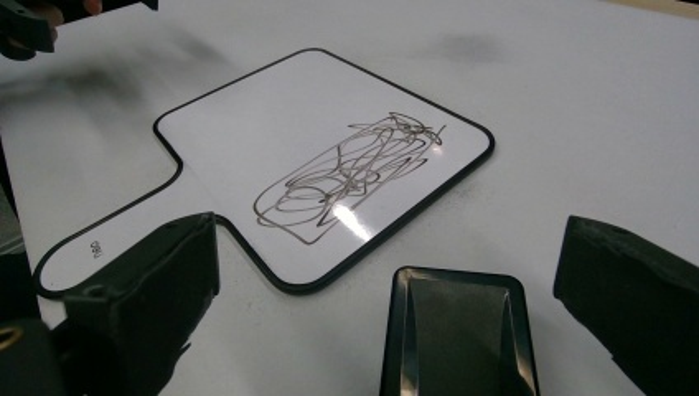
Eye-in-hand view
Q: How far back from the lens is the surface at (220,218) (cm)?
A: 20.0 centimetres.
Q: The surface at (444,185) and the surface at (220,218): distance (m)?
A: 0.126 metres.
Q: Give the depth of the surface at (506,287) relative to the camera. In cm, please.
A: 13.1 centimetres.
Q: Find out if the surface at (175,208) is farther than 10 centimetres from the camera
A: Yes.
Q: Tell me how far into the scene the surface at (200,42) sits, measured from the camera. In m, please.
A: 0.380 metres.
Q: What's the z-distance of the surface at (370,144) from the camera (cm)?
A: 23.0 centimetres.
